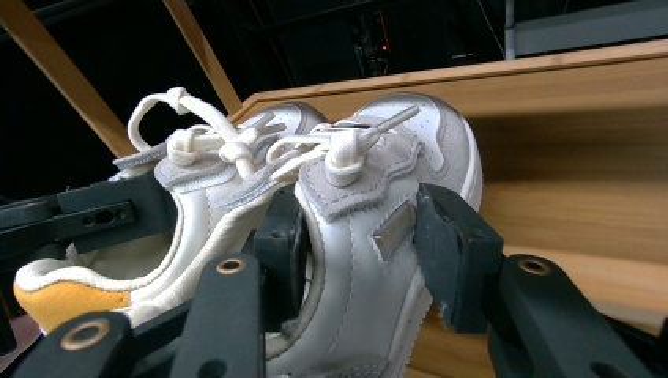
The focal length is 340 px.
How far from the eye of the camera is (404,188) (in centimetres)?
10.0

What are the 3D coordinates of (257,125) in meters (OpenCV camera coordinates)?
(-0.034, -0.029, 0.156)

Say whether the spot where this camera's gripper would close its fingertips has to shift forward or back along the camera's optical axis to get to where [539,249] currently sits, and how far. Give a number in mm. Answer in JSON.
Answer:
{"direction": "forward", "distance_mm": 37}

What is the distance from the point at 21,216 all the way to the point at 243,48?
4.827ft

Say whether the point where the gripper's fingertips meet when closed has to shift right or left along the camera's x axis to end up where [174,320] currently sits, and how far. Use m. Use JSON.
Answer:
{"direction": "left", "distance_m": 0.038}

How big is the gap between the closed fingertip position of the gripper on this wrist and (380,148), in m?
0.020

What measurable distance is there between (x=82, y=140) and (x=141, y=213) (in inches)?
49.05

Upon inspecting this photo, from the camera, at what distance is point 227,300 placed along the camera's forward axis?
0.057 m

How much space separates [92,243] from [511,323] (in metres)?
0.121

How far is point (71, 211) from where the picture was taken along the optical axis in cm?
11.3

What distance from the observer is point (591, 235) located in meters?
0.148

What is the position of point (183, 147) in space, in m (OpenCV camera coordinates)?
(-0.052, -0.014, 0.119)

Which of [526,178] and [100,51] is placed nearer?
[526,178]

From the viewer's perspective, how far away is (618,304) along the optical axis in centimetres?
12.1

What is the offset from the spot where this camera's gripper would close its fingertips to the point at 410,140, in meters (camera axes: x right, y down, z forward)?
(0.018, -0.023, 0.008)

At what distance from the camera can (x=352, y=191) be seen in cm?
8.9

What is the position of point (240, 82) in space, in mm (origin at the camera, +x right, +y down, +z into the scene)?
(-427, -486, 1567)

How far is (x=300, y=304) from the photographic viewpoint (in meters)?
0.078

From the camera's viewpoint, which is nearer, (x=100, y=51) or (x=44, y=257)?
(x=44, y=257)

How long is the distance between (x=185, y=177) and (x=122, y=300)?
41 millimetres

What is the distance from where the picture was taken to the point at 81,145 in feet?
3.627

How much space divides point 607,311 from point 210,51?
1.320 ft

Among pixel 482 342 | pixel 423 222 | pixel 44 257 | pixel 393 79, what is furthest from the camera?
pixel 393 79

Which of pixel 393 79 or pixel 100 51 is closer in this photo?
pixel 393 79

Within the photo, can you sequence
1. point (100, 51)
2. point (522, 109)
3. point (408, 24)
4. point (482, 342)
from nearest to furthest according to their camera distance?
point (522, 109) < point (482, 342) < point (100, 51) < point (408, 24)

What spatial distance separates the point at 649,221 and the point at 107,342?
193 mm

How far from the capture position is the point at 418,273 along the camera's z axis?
3.68 inches
